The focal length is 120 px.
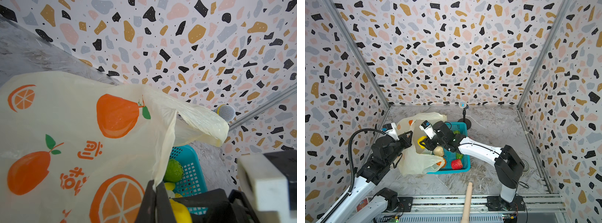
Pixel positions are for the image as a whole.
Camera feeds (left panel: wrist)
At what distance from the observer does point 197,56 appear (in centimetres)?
53.0

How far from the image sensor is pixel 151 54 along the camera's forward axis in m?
0.523

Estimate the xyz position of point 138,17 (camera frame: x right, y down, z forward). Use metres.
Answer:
(-0.032, -0.295, 0.439)

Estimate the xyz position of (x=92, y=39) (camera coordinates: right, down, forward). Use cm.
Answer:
(-20.2, -24.4, 48.6)

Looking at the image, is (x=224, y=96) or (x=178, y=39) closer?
(x=178, y=39)

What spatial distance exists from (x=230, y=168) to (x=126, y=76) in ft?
2.681

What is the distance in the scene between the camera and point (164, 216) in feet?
0.196

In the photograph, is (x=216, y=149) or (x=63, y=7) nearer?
(x=63, y=7)

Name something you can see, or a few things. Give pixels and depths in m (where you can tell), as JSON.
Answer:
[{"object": "plastic bag", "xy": [62, 119]}, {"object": "teal basket", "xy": [192, 173], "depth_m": 0.392}]

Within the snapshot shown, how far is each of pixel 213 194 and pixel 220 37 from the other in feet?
1.742

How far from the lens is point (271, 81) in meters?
0.608

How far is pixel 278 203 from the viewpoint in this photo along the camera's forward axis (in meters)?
0.080

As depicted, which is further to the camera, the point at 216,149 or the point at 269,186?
the point at 216,149

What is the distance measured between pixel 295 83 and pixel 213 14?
24.43 inches

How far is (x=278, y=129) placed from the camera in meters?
0.634

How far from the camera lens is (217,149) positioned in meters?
0.760

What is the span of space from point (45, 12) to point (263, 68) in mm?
888

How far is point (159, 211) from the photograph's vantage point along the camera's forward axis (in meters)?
0.063
